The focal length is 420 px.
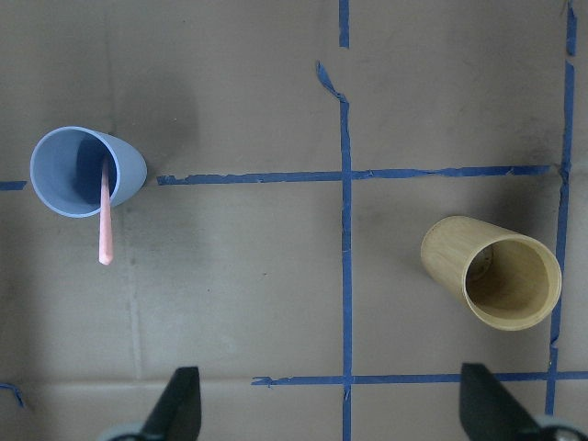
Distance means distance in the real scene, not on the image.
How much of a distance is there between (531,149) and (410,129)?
0.438ft

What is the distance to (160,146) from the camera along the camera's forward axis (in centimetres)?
46.7

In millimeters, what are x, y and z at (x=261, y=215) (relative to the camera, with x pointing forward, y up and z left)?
(475, 3, 42)

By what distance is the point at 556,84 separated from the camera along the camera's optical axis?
44.9 centimetres

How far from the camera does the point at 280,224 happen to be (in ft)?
1.561

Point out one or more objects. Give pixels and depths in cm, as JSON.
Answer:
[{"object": "tan wooden cylinder holder", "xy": [491, 272], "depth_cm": 46.3}]

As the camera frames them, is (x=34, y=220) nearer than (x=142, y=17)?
No

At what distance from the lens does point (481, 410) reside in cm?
12.8

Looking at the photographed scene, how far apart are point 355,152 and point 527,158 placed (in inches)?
7.38

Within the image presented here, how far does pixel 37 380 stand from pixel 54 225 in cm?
19.3

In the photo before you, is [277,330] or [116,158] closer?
[116,158]

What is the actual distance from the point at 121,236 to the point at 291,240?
0.193m

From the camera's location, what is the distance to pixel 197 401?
5.52 inches

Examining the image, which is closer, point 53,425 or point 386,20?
point 386,20

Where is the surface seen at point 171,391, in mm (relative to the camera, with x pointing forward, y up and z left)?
(125, -51, 38)

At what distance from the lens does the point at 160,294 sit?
0.490 meters

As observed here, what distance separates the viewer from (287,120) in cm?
46.0

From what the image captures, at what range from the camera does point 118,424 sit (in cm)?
51.4
